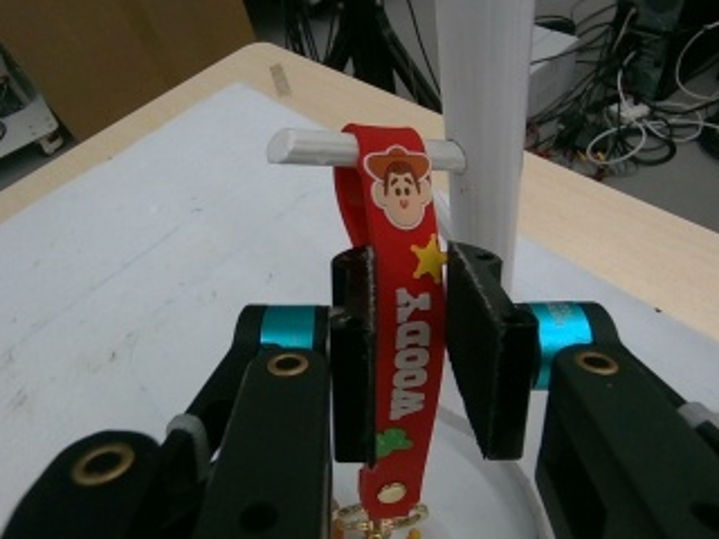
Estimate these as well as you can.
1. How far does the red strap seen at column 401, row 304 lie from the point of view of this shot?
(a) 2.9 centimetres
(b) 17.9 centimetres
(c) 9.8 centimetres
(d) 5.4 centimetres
(c)
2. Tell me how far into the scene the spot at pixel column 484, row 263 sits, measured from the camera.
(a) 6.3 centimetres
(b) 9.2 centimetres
(b)
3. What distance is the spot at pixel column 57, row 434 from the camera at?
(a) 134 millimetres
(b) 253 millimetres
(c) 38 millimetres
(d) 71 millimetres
(b)
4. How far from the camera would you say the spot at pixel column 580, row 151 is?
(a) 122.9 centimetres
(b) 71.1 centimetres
(a)
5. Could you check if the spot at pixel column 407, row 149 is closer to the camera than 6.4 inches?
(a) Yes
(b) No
(a)
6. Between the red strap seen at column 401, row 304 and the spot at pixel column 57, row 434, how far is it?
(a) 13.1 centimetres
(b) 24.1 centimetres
(b)
